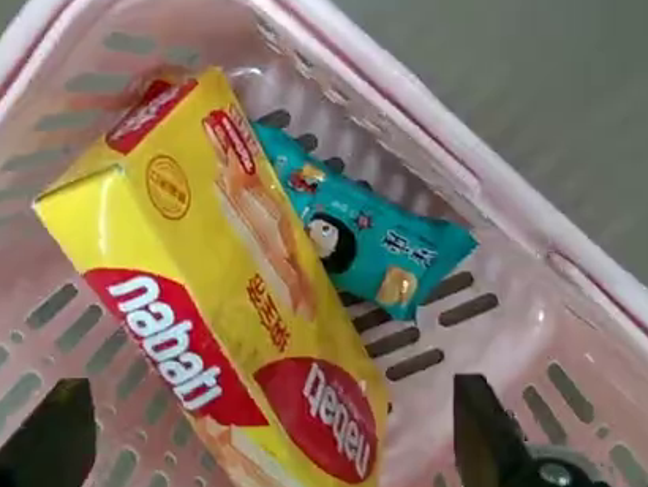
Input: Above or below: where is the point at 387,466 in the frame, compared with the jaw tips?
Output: Below
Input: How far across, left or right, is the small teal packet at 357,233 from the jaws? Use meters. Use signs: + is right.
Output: +0.03
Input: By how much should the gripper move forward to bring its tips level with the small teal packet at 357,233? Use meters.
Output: 0.13
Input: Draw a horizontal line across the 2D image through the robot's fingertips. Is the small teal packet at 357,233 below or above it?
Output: Above
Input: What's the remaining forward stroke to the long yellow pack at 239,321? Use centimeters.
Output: 6
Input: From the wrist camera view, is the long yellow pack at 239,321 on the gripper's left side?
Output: Yes
